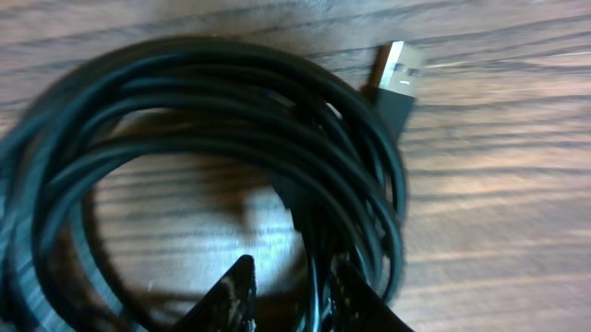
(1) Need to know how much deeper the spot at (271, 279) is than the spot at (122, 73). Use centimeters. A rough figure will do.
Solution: 4 cm
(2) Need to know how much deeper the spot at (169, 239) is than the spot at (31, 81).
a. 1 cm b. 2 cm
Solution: b
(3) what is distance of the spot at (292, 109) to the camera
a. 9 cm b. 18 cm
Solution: a
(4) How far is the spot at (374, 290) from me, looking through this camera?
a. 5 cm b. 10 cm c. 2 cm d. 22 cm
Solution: b
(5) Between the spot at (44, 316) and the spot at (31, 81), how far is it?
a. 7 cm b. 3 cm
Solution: a
